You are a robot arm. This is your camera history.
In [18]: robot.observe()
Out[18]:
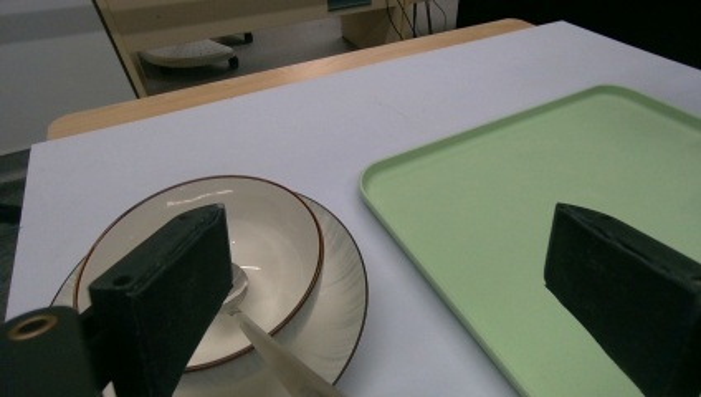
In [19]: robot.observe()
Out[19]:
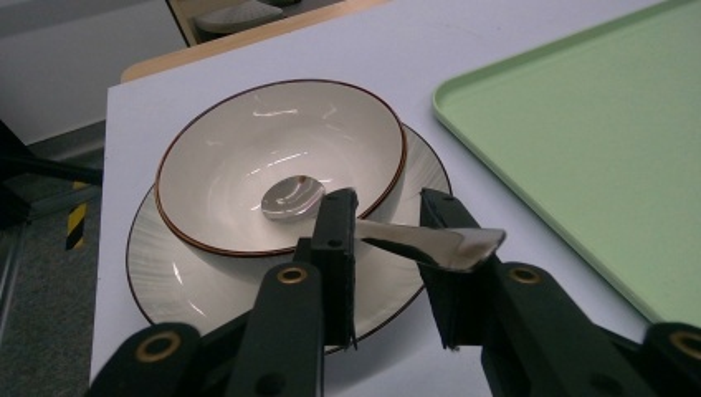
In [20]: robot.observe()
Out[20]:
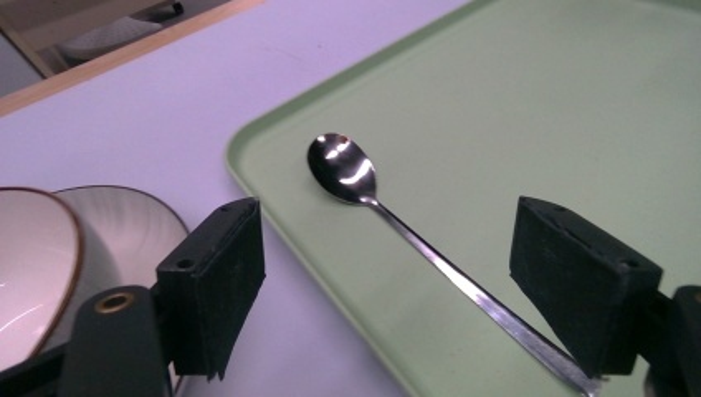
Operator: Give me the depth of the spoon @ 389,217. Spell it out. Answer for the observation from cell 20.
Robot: Two hundred three millimetres
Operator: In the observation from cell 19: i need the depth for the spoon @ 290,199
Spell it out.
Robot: Two hundred seven millimetres
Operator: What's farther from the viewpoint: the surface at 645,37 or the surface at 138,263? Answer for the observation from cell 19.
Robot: The surface at 645,37
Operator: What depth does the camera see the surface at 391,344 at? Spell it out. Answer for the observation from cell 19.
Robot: One hundred seventy-two millimetres
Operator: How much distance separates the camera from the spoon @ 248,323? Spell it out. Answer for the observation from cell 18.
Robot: One hundred fifty-eight millimetres
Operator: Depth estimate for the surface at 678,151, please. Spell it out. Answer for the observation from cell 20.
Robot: Two hundred nine millimetres
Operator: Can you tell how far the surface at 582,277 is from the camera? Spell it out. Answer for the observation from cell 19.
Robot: One hundred eighty-three millimetres
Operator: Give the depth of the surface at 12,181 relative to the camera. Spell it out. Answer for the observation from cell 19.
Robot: One thousand two hundred twenty-one millimetres
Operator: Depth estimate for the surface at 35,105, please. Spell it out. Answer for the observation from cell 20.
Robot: Three hundred twenty-seven millimetres
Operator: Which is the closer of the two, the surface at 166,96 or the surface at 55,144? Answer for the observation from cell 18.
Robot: The surface at 55,144
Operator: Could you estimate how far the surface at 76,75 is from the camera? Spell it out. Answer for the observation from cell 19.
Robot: One thousand one hundred fifty-eight millimetres
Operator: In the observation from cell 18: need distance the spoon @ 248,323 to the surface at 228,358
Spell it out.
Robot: Nineteen millimetres
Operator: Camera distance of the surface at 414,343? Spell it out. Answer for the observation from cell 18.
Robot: Two hundred sixteen millimetres
